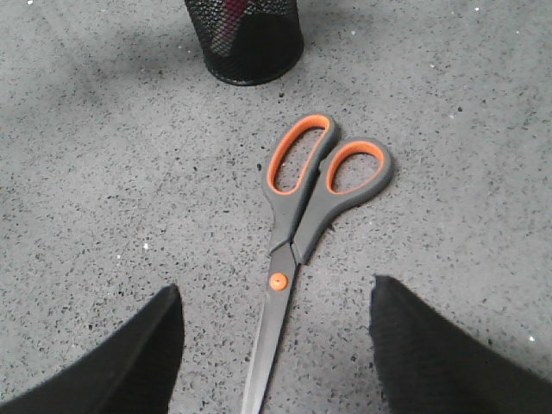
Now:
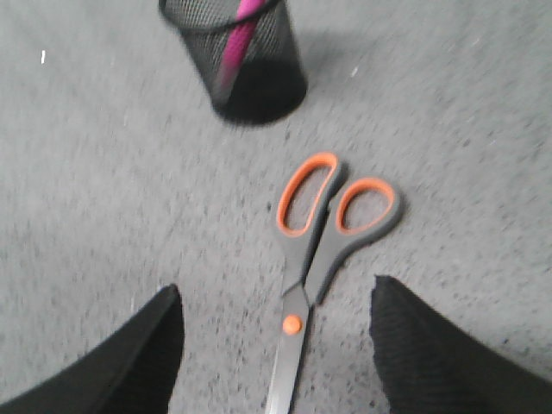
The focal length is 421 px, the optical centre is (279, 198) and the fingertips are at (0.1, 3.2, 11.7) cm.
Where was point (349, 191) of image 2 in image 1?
[341, 153]
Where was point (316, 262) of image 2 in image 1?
[305, 222]
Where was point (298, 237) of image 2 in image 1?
[288, 197]
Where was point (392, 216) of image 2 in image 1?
[382, 179]
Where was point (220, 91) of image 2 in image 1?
[215, 46]
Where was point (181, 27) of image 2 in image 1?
out of view
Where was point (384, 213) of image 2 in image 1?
[373, 176]
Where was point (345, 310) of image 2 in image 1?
[331, 269]
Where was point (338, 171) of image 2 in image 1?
[331, 132]
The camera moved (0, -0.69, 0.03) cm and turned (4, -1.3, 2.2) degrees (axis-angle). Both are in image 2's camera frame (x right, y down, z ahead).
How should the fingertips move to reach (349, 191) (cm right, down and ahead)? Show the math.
In image 1: (341, 153)
Lens distortion: small
Without the rotation = (341, 153) rotated by (-4, 1.3, -2.2) degrees = (349, 180)
Disparity in y = 180 - 191 = -11 px
Pixels from centre = 180 - 198 = -18 px
Depth = (focal length * move down - pixels from centre * move ahead) / disparity = (421 * (-0.69) - (-18) * 0.03) / (-11) = (-290.49 - (-0.54)) / (-11) = -289.95 / (-11) = 26.4 cm
Right of the camera = (x - centre x) * depth / focal length = (349 - 279) * 26.4 / 421 = 4.4 cm
Down from the camera = (y - centre y) * depth / focal length = (191 - 198) * 26.4 / 421 = -0.4 cm
Offset = (right, down, depth) - fingertips = (4.4, -0.4, 26.4) - (0.1, 3.2, 11.7) = (4.3, -3.6, 14.7) cm
Between the fingers? no
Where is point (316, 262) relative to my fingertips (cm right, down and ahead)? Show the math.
In image 1: (305, 222)
Lens distortion: small, but the point shifts too little to triangulate reliably
Depth by eye ≈ 24.7 cm
Right of the camera = (x - centre x) * depth / focal length = (316 - 279) * 24.7 / 421 = 2.2 cm
Down from the camera = (y - centre y) * depth / focal length = (262 - 198) * 24.7 / 421 = 3.8 cm
Offset = (right, down, depth) - fingertips = (2.2, 3.8, 24.7) - (0.1, 3.2, 11.7) = (2.1, 0.6, 13.0) cm
Between the fingers? no
